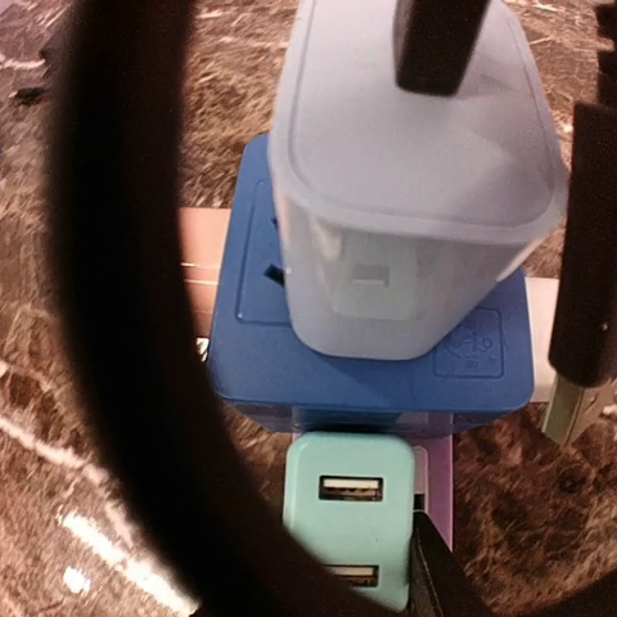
what depth is the teal socket block at (350, 481) at
Round it.
=> I'd estimate 4 inches.
